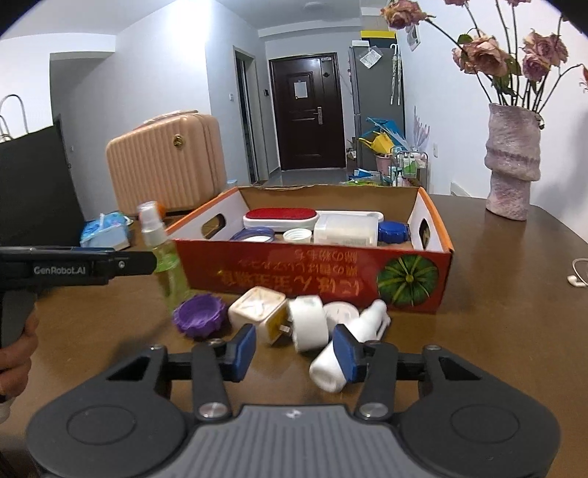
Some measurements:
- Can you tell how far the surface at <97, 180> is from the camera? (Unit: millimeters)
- Approx. 2970 mm
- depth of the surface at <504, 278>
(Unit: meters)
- Approx. 0.273 m
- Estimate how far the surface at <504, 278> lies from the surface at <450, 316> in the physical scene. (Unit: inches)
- Approx. 4.9 in
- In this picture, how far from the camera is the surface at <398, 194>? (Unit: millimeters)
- Approx. 400 mm
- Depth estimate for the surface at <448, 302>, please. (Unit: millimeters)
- Approx. 254 mm
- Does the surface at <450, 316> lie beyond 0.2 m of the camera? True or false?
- True
